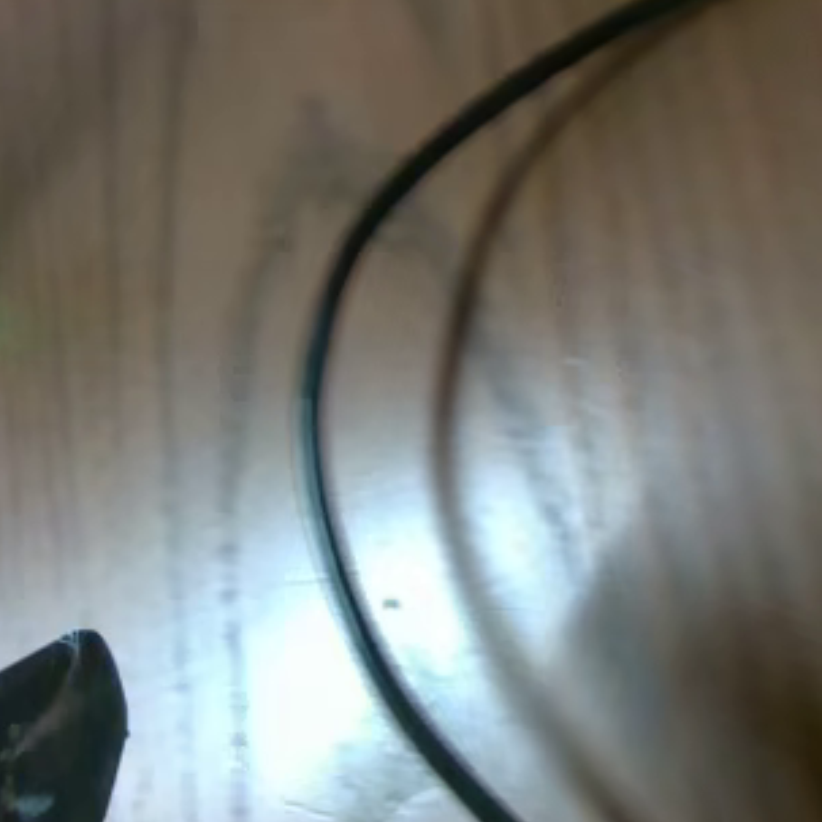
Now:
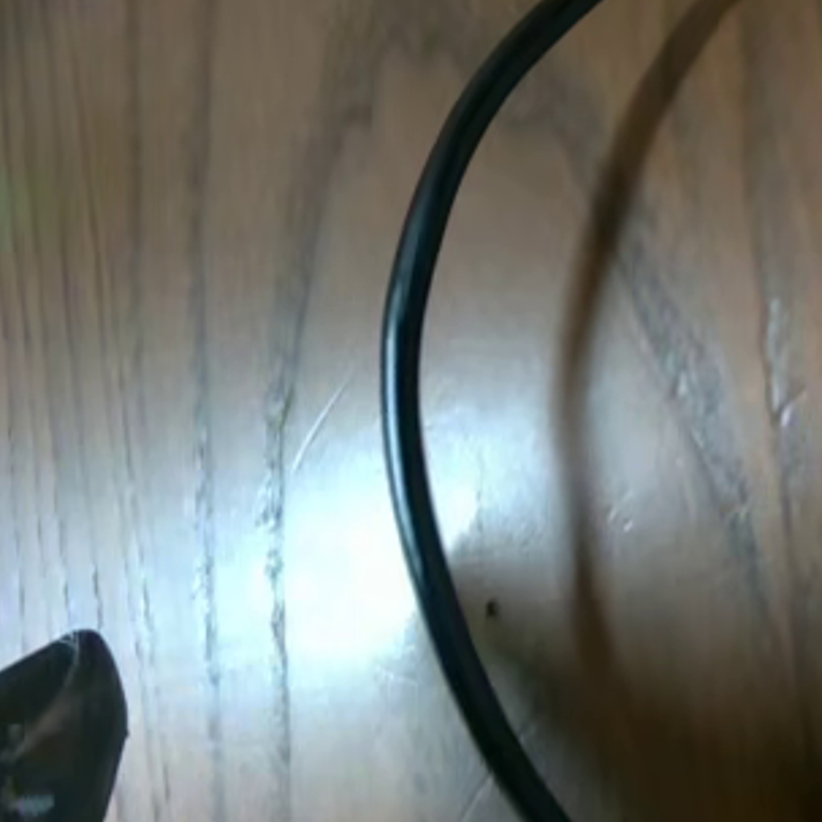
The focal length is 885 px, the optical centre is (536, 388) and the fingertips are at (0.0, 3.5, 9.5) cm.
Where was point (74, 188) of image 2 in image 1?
[66, 309]
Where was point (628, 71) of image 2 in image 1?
[468, 207]
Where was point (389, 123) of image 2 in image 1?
[303, 249]
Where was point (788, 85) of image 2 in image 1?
[578, 213]
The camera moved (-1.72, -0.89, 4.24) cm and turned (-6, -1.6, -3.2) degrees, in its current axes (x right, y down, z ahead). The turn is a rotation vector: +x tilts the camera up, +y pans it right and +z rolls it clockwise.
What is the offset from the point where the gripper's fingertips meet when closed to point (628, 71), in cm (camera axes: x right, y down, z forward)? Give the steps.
Same point in image 1: (468, 207)
Lens distortion: small
Corrected for the turn = (468, 207) rotated by (6, 1.6, 3.2) degrees = (504, 105)
Shift in x = 504 - 628 = -124 px
Pixels from centre = 504 - 536 = -32 px
Depth = (focal length × move right - pixels from centre × move ahead) / shift = (885 × (-1.72) - (-32) × 4.24) / (-124) = (-1522.2 - (-135.68)) / (-124) = -1386.52 / (-124) = 11.2 cm
Right of the camera = (x - centre x) × depth / focal length = (628 - 536) × 11.2 / 885 = 1.2 cm
Down from the camera = (y - centre y) × depth / focal length = (71 - 388) × 11.2 / 885 = -4.0 cm
From the fingertips = (right, down, depth) - fingertips = (1.2, -4.0, 11.2) - (0.0, 3.5, 9.5) = (1.2, -7.5, 1.7) cm
Between the fingers? no
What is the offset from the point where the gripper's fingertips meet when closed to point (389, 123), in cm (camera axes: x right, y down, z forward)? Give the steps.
Same point in image 1: (303, 249)
Lens distortion: small
Corrected for the turn = (303, 249) rotated by (6, 1.6, 3.2) degrees = (335, 141)
Shift in x = 335 - 389 = -54 px
Pixels from centre = 335 - 536 = -201 px
Depth = (focal length × move right - pixels from centre × move ahead) / shift = (885 × (-1.72) - (-201) × 4.24) / (-54) = (-1522.2 - (-852.24)) / (-54) = -669.96 / (-54) = 12.4 cm
Right of the camera = (x - centre x) × depth / focal length = (389 - 536) × 12.4 / 885 = -2.1 cm
Down from the camera = (y - centre y) × depth / focal length = (123 - 388) × 12.4 / 885 = -3.7 cm
From the fingertips = (right, down, depth) - fingertips = (-2.1, -3.7, 12.4) - (0.0, 3.5, 9.5) = (-2.1, -7.2, 2.9) cm
Between the fingers? no
